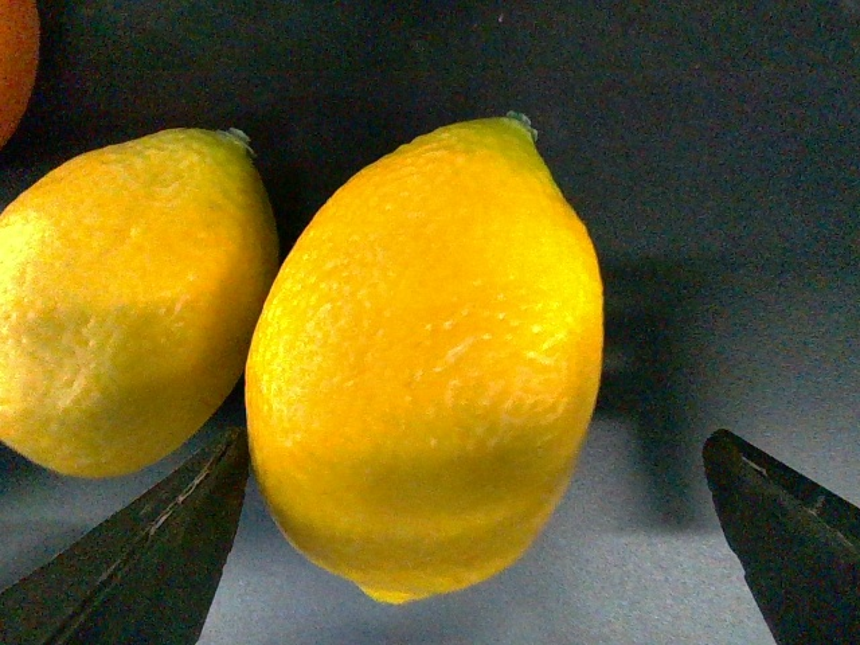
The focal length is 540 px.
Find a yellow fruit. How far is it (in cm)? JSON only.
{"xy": [128, 297], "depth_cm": 9.2}
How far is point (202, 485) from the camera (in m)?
0.08
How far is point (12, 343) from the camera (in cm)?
9.0
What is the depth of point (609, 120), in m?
0.14
